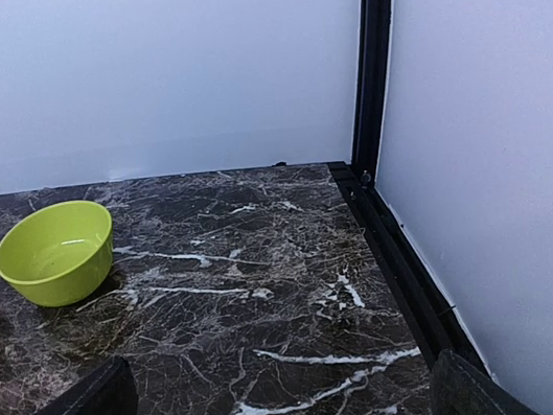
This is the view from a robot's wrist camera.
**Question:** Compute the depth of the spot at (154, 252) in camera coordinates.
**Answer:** 32.7 centimetres

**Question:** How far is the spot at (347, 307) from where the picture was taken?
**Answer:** 26.9 centimetres

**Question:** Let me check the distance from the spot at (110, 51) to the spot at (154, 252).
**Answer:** 26.4 centimetres

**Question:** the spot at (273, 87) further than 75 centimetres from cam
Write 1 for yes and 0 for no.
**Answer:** 0

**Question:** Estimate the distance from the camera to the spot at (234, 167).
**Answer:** 50.1 centimetres

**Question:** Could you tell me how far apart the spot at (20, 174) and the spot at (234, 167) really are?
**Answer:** 33.9 centimetres

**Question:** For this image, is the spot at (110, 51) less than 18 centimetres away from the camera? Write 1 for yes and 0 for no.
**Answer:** 0

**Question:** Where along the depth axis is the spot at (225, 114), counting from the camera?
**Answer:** 45.9 centimetres

